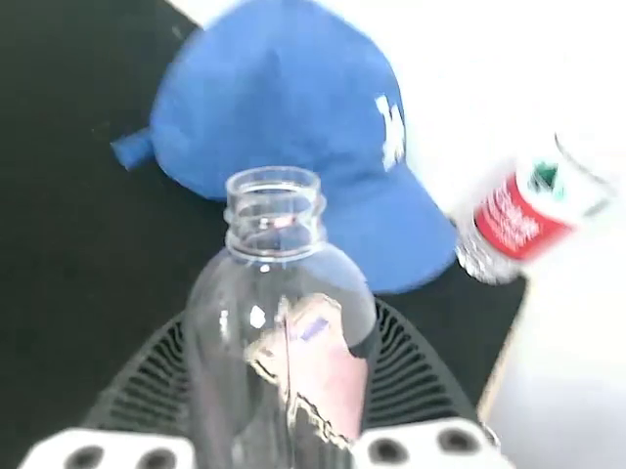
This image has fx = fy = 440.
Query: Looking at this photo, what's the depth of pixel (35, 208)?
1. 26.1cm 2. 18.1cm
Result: 1.
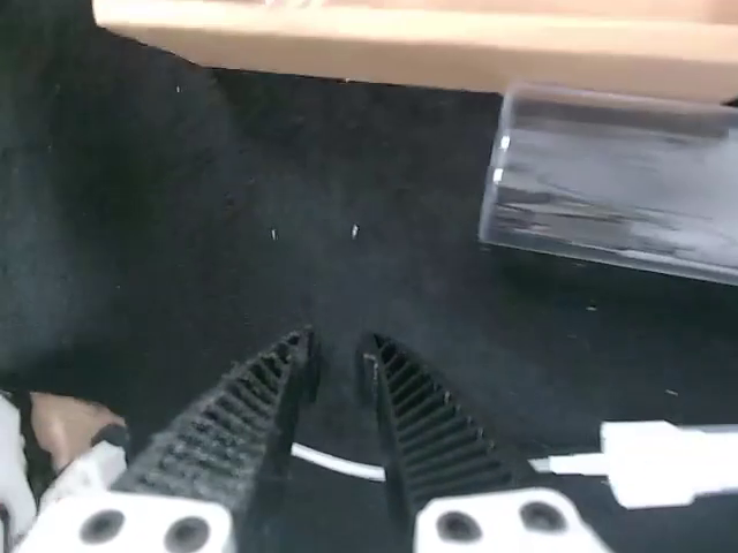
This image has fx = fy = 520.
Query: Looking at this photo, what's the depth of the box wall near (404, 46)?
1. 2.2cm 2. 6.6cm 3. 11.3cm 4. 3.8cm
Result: 3.
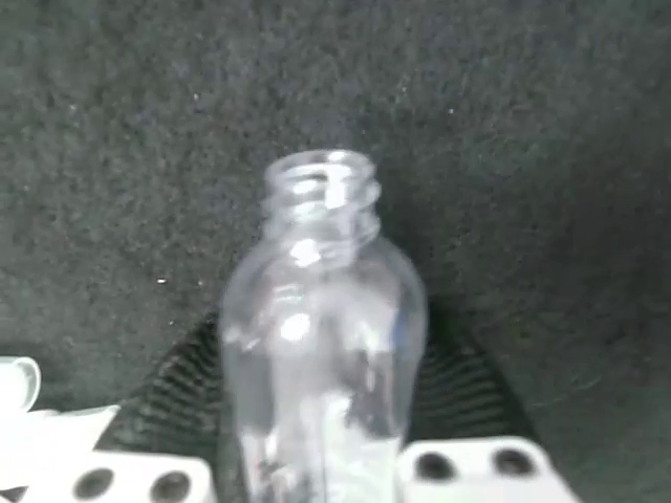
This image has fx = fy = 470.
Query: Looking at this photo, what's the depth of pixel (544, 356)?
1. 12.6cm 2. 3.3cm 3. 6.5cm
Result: 1.
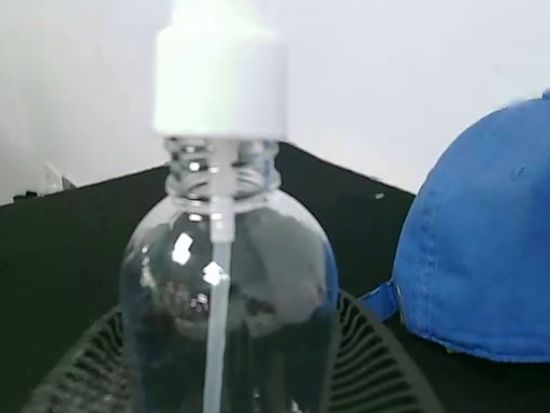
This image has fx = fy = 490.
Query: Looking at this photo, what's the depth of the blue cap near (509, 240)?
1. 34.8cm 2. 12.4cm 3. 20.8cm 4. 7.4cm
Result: 3.
